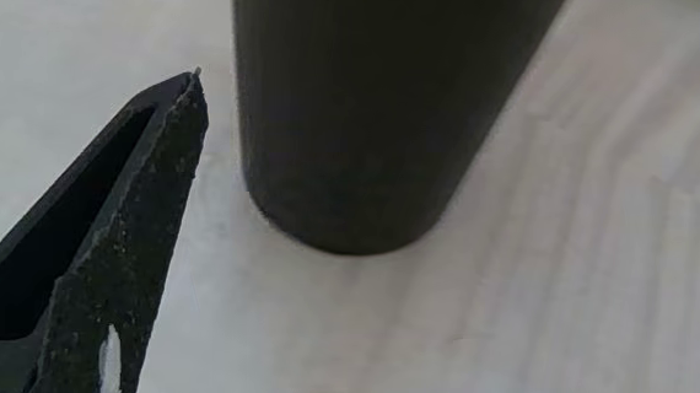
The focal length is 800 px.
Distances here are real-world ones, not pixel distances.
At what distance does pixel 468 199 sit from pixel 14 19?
0.513 feet

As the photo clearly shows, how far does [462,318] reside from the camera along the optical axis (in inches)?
8.73

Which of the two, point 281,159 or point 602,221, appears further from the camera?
point 602,221

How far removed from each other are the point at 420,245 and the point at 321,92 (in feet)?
0.235

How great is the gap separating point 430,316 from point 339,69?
82 mm

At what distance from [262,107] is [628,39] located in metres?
0.168

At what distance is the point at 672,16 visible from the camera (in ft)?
1.020

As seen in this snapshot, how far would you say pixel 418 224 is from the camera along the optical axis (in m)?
0.223

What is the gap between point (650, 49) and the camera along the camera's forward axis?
298 millimetres

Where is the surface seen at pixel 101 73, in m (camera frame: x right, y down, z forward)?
(-0.077, -0.039, 0.255)

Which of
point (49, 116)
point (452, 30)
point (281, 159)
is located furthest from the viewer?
point (49, 116)

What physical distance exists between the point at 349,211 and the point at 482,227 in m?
0.049

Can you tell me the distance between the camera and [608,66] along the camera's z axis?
289mm

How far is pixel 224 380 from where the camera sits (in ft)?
0.670

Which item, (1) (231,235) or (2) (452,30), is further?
(1) (231,235)

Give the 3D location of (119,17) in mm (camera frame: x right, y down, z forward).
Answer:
(-76, -60, 268)

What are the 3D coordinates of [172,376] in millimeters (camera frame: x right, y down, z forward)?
(-43, 43, 203)

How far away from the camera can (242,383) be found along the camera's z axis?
20.4cm

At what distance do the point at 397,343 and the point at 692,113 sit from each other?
148 mm

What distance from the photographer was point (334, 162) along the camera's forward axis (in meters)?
0.198

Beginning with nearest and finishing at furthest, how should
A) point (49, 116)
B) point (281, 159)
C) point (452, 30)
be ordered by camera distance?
point (452, 30), point (281, 159), point (49, 116)

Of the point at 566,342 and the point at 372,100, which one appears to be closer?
the point at 372,100

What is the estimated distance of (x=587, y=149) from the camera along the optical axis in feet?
0.867
